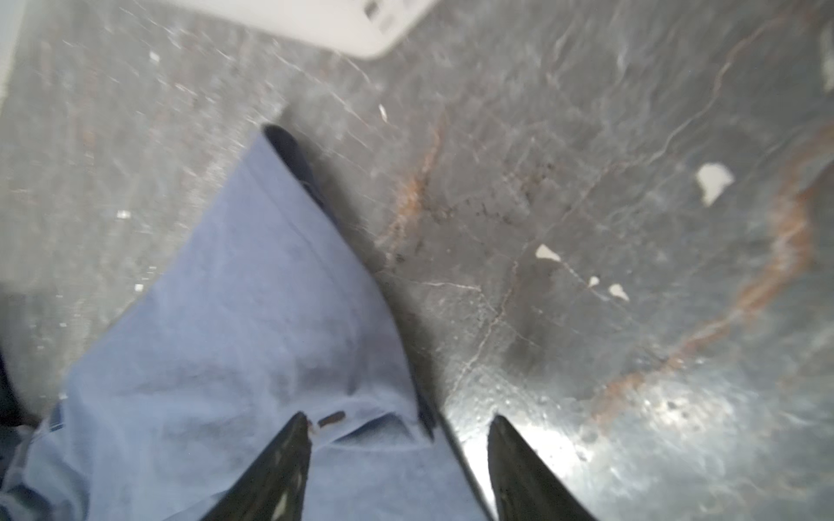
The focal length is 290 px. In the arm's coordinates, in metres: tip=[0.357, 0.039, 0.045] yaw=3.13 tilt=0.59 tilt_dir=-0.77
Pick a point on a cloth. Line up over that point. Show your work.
Cloth: at (259, 335)
Spot straight below the gripper: (435, 378)
Offset right in the image: about -0.092 m
Offset up in the image: about 0.009 m
Image right, in the arm's axes = (cos(yaw), sin(yaw)) = (cos(3.13), sin(3.13)) = (-1.000, 0.012)
Image up, in the arm's axes = (-sin(yaw), cos(yaw)) = (-0.012, -1.000)
Move = offset right * image right + offset up * image up = -0.092 * (-1.000, 0.012) + 0.009 * (-0.012, -1.000) = (0.092, -0.010) m
New position = tip + move = (0.357, 0.039) + (0.092, -0.010) = (0.449, 0.029) m
Length of the move = sqrt(0.092^2 + (-0.010)^2) = 0.093 m
Lined up before the move (within 0.02 m)? 0.093 >= 0.02, so no
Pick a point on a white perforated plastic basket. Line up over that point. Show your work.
White perforated plastic basket: at (357, 28)
Spot straight below the gripper: (435, 378)
Offset right in the image: about -0.034 m
Offset up in the image: about 0.141 m
Image right, in the arm's axes = (cos(yaw), sin(yaw)) = (cos(3.13), sin(3.13)) = (-1.000, 0.012)
Image up, in the arm's axes = (-sin(yaw), cos(yaw)) = (-0.012, -1.000)
Move = offset right * image right + offset up * image up = -0.034 * (-1.000, 0.012) + 0.141 * (-0.012, -1.000) = (0.032, -0.141) m
New position = tip + move = (0.357, 0.039) + (0.032, -0.141) = (0.389, -0.102) m
Length of the move = sqrt(0.032^2 + (-0.141)^2) = 0.145 m
Lined up before the move (within 0.02 m)? 0.145 >= 0.02, so no
